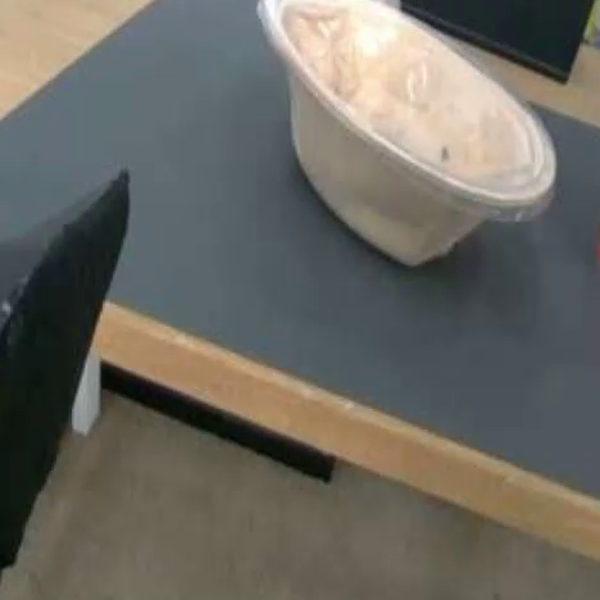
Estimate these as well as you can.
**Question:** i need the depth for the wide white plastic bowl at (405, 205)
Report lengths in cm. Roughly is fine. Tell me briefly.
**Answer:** The depth is 31 cm.

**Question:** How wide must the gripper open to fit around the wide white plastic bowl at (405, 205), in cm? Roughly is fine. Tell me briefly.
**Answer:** 14 cm wide.

